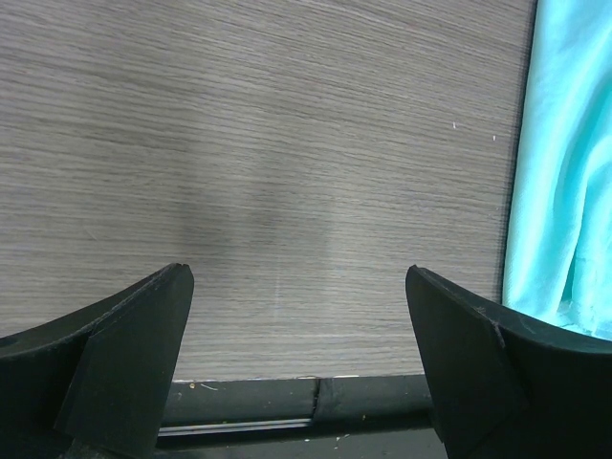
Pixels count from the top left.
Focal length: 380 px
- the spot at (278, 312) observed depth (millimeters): 226
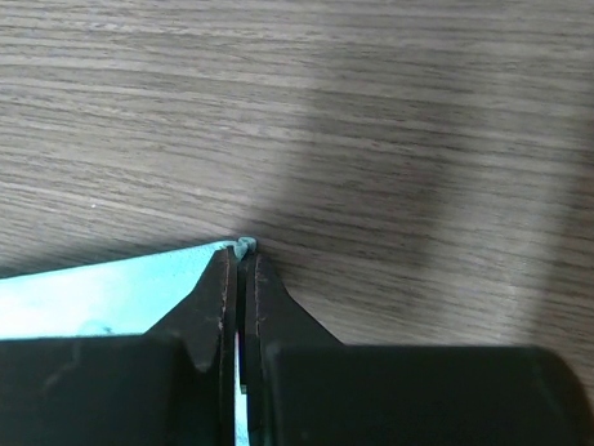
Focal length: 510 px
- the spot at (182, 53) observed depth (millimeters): 140
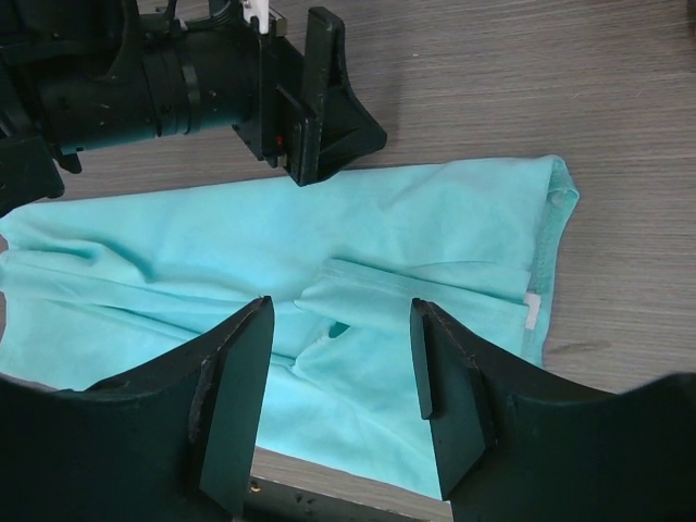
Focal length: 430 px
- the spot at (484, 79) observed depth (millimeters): 323
